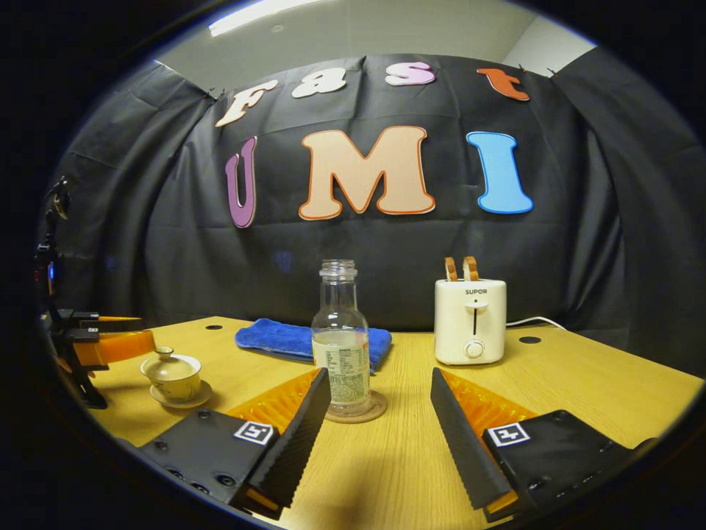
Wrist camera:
Of the white toaster @ x=469, y=321 and the blue towel @ x=298, y=341, which has the smaller depth?
The white toaster.
Of the point at x=216, y=152 and the point at x=528, y=221, which has the smaller depth?
The point at x=528, y=221.
Of the point at x=204, y=370 and the point at x=398, y=168, which has the smaller depth?
The point at x=204, y=370.
Of the point at x=479, y=182 and the point at x=372, y=143, which has the smaller depth?
The point at x=479, y=182.
